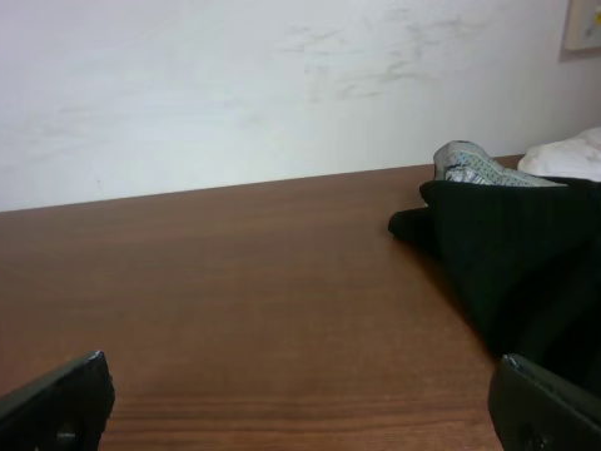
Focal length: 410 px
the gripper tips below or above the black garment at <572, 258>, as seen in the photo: below
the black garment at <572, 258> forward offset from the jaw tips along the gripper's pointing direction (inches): 7.3
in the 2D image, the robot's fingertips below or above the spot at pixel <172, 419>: above
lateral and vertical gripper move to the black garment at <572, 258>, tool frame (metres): 0.197 to the right, 0.073 down
